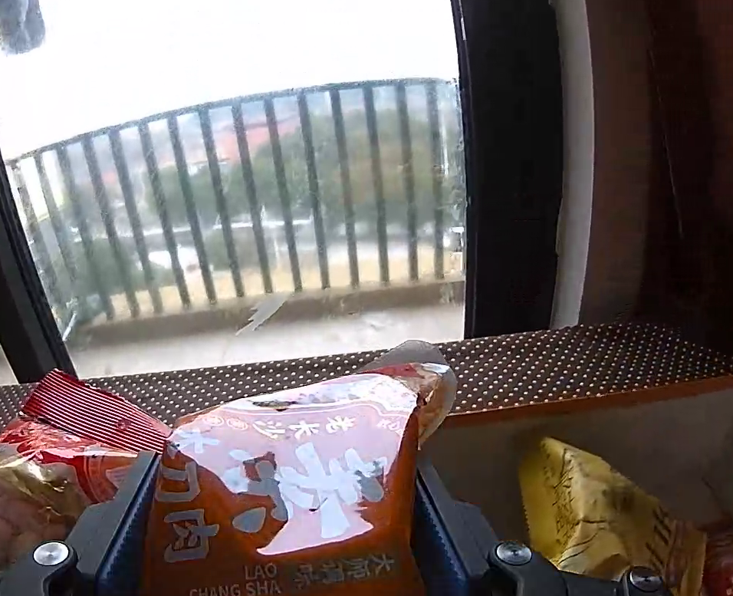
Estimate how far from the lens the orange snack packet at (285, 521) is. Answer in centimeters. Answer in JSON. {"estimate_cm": 8.7}
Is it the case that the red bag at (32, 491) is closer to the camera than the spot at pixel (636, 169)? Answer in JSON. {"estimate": true}
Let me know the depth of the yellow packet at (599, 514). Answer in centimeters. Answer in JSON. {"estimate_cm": 18.5}
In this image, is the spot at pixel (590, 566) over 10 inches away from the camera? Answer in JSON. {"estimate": false}
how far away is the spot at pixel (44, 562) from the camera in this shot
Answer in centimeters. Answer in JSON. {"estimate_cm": 5.6}
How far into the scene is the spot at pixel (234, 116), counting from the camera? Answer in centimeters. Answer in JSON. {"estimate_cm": 58.3}
